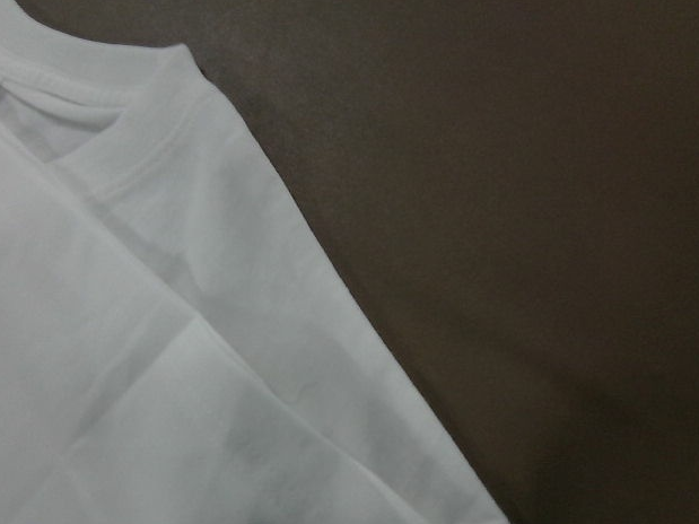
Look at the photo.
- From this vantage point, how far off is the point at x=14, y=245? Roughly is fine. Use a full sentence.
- The point at x=14, y=245 is at a depth of 0.19 m.
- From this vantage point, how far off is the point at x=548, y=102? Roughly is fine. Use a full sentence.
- The point at x=548, y=102 is at a depth of 0.17 m.
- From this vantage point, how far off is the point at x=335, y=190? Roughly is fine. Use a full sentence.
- The point at x=335, y=190 is at a depth of 0.18 m.
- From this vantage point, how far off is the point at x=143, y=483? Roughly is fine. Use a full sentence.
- The point at x=143, y=483 is at a depth of 0.17 m.
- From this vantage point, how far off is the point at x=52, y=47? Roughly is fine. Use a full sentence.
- The point at x=52, y=47 is at a depth of 0.21 m.
